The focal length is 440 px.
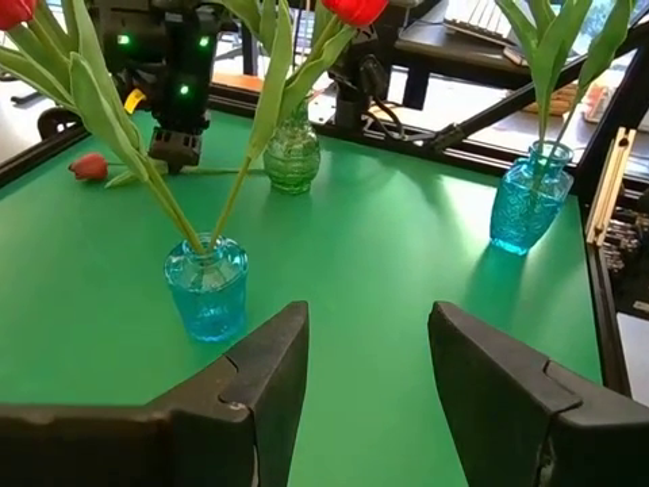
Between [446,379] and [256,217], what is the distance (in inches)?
19.01

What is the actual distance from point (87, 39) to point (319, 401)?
0.301 metres

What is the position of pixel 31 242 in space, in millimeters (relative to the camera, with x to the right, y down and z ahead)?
(-328, -1, 482)

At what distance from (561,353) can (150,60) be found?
1.671 feet

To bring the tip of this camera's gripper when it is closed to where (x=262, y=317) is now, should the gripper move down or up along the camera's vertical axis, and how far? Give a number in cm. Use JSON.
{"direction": "down", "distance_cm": 5.2}

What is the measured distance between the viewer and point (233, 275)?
367 mm

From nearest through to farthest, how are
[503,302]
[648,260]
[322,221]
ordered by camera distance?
[503,302]
[322,221]
[648,260]

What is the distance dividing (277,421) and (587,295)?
0.516 meters

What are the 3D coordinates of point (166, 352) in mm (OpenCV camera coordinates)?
(-142, 98, 391)

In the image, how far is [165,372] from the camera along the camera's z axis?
1.232 ft

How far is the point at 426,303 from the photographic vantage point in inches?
18.25

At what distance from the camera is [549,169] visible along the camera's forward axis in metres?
0.468

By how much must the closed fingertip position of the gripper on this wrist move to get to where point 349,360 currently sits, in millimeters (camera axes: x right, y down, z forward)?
(15, 87, 292)

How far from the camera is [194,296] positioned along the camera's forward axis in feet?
1.181

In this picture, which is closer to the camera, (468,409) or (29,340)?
(468,409)

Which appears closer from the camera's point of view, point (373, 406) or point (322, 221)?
point (373, 406)

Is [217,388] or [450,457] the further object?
[450,457]

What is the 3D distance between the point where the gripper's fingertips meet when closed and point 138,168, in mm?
206

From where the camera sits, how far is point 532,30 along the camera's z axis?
395 millimetres

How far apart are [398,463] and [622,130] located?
50.8cm

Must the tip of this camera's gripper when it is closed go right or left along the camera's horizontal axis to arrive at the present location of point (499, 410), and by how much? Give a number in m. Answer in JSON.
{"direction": "right", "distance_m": 0.019}

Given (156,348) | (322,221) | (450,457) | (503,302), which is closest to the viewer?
(450,457)

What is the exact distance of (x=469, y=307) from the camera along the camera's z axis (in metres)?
0.464

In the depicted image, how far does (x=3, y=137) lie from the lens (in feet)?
7.673

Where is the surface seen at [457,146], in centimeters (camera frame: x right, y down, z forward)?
(21.0, -15.3, 69.8)

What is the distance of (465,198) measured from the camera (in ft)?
2.039

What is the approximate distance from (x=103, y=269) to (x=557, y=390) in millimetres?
480
